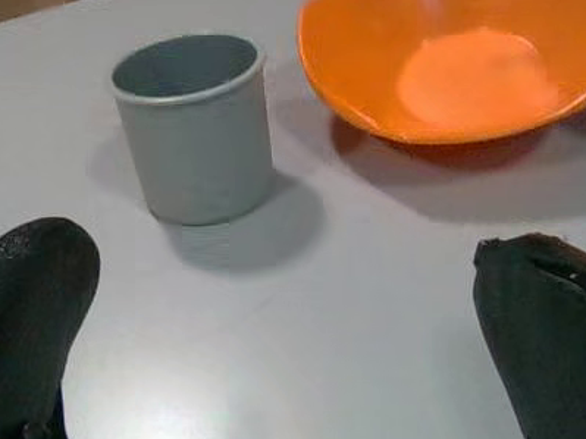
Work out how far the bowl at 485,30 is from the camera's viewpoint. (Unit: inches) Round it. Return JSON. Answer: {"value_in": 15}
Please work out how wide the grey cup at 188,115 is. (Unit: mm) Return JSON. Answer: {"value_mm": 70}
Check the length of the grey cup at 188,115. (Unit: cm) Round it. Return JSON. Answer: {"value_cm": 11}
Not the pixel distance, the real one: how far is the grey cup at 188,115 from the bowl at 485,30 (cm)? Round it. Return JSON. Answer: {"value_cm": 23}
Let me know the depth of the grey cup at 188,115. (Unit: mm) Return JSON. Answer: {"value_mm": 268}
